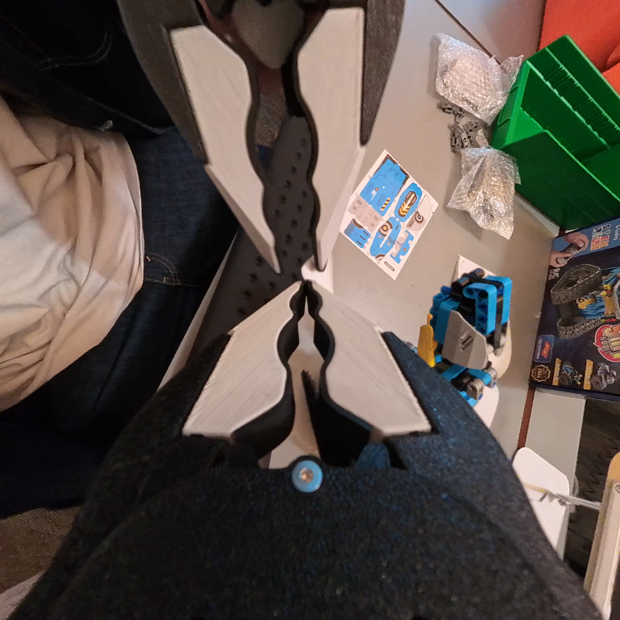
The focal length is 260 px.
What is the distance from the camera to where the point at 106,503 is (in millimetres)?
51

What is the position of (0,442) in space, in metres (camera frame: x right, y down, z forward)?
(-0.258, 0.111, 0.217)

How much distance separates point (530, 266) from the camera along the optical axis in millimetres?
519

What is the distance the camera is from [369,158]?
0.405 meters

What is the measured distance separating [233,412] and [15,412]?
0.389 meters

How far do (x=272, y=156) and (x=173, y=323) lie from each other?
0.258 m

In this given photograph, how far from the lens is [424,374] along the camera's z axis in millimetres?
79

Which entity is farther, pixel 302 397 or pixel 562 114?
pixel 562 114

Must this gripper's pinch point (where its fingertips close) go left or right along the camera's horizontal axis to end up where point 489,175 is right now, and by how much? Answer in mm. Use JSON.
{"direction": "right", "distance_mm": 297}

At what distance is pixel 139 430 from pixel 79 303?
11.82 inches

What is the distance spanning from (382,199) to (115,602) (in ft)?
1.478

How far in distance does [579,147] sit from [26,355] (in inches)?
40.35

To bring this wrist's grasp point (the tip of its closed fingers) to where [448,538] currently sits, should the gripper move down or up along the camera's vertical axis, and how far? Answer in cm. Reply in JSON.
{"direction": "down", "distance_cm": 5.3}

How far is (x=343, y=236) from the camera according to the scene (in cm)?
37.9

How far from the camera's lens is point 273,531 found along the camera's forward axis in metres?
0.044

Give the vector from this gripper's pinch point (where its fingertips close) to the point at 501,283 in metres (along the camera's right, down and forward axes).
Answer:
(0.117, -0.001, 0.005)

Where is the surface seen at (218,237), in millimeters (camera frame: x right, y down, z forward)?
(-136, -108, 386)

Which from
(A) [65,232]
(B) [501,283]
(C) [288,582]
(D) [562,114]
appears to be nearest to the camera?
(C) [288,582]

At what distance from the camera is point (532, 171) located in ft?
1.532

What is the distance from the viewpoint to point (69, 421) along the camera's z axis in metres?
0.309

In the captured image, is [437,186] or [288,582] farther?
[437,186]

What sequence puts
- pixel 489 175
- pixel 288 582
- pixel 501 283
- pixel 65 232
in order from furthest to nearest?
pixel 489 175 > pixel 65 232 > pixel 501 283 > pixel 288 582

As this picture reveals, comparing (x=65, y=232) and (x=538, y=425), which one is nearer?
(x=65, y=232)

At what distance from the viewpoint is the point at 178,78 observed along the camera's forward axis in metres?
0.095

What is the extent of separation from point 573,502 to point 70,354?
2.519 ft

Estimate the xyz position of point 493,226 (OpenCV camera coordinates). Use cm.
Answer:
(31.4, -14.3, 44.5)

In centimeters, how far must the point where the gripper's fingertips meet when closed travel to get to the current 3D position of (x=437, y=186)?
42.3
